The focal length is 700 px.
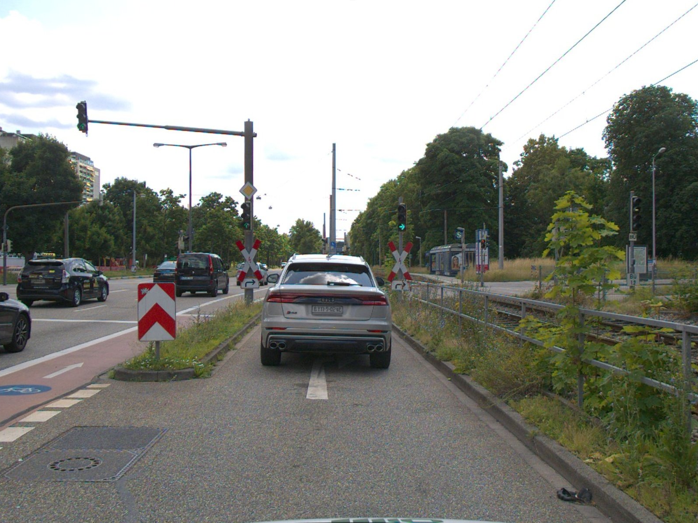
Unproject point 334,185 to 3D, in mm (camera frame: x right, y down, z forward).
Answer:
(-1205, -5888, 57408)

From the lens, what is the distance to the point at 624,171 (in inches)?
2788

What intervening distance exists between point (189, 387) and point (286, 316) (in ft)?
5.80

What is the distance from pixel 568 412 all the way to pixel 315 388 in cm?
337

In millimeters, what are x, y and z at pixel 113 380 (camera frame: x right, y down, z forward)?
(-3036, 1464, 9093)

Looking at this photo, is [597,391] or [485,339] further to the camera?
[485,339]

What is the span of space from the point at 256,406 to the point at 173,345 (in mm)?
3990

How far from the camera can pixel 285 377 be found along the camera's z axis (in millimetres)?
9764

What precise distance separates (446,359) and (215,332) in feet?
14.1

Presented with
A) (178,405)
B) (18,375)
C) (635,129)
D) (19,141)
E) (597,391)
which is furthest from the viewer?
(635,129)

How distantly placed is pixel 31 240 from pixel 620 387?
59892mm

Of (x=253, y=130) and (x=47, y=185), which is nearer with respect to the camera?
(x=253, y=130)

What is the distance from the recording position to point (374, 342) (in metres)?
9.92

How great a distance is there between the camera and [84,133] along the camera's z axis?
21.6 m

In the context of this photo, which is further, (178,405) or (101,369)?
(101,369)

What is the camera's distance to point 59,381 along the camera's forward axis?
8.93m

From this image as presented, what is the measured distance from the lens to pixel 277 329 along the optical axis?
32.5 feet

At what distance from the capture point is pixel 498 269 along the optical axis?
52405mm

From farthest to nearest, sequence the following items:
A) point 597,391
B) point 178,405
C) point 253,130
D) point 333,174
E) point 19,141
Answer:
point 19,141
point 333,174
point 253,130
point 178,405
point 597,391

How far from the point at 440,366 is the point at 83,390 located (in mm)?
5225

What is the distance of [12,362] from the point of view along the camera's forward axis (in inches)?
418

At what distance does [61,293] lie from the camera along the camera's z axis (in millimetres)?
22035

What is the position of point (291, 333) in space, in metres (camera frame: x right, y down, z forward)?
(-0.80, 0.96, 9.80)
